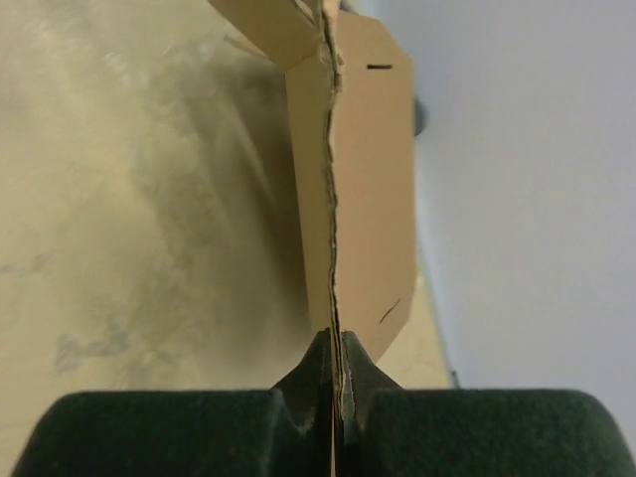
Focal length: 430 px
**Question:** Next, the distance between pixel (551, 190) and pixel (517, 62). Give it in cm. Reply in plain English.
**Answer:** Close to 15.9 cm.

**Question:** does pixel (399, 25) sit further than 100 cm away from the lens
Answer yes or no.
**Answer:** No.

**Question:** How far from the camera would you say pixel (27, 403) is? Give it in cm. Reply in plain English.
**Answer:** 34.3 cm or so.

**Question:** Not the pixel distance, the real one: how far is pixel (27, 403) from pixel (634, 202)? Give it in cm. Reply in plain English.
**Answer:** Around 61.4 cm.

